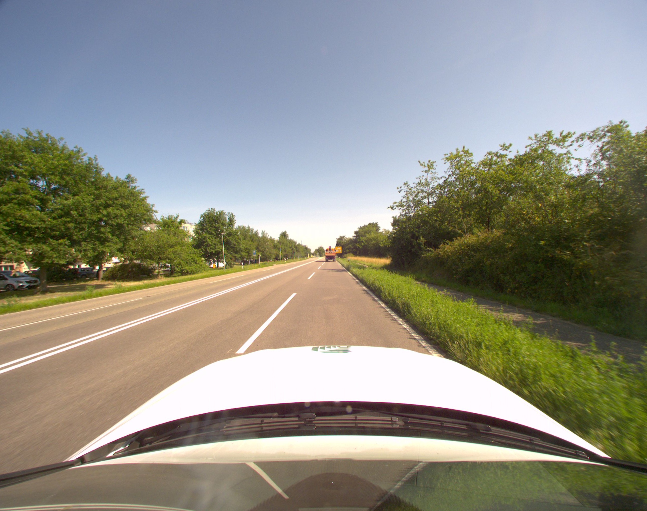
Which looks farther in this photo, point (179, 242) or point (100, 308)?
point (179, 242)

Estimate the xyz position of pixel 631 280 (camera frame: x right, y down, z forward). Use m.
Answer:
(6.45, 0.55, 5.15)

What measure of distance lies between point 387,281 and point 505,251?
5.10 meters

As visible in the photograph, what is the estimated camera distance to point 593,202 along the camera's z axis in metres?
8.39

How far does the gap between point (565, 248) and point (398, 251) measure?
1466cm

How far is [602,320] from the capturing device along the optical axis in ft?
16.3

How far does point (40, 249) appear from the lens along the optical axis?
46.8 ft

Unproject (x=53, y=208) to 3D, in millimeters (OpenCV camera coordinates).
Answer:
(-17121, -2788, 15087)

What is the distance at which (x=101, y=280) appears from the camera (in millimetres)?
28366

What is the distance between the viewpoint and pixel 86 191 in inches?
659

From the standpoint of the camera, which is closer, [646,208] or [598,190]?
[646,208]

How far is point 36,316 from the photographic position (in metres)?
7.44

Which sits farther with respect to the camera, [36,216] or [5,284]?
[5,284]

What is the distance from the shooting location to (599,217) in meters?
7.61

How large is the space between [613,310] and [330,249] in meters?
52.6

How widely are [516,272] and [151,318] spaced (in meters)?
11.2

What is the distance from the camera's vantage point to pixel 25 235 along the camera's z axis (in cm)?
1503

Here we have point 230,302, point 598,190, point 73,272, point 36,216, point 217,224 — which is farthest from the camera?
point 217,224

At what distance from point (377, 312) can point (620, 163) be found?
8042 mm

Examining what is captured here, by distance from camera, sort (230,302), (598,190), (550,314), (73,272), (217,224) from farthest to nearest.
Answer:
(217,224), (73,272), (598,190), (230,302), (550,314)

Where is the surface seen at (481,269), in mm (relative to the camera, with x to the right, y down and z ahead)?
(6751, 662, 10669)

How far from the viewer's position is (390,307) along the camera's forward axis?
698 cm

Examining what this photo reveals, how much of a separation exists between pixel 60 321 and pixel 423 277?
15193 millimetres
